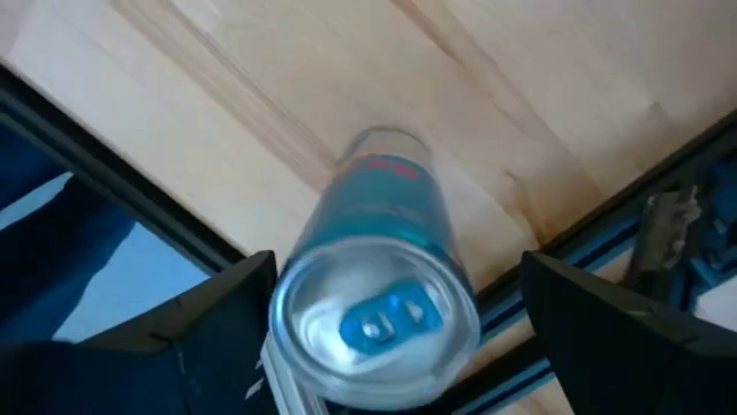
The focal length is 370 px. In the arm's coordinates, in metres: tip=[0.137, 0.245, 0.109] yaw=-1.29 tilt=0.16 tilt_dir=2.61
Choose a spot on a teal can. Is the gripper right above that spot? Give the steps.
Teal can: pixel (380, 283)
Where the gripper would land: (402, 271)
Error right in the picture ~ -0.005 m
Error up in the picture ~ 0.012 m, after correcting for the viewing angle (in raw pixels, the point is below the landing spot)
Picture right, in the arm's axes = (cos(yaw), sin(yaw)) = (cos(-1.29), sin(-1.29)) = (0.277, -0.961)
Picture up, in the arm's axes = (-sin(yaw), cos(yaw)) = (0.961, 0.277)
Move = error right * picture right + error up * picture up = -0.005 * (0.277, -0.961) + 0.012 * (0.961, 0.277) = (0.010, 0.008) m
New position = tip + move = (0.137, 0.245) + (0.010, 0.008) = (0.147, 0.253) m
Length of the move = sqrt(0.010**2 + 0.008**2) = 0.013 m
Lined up (within 0.02 m)? 0.013 < 0.02, so yes
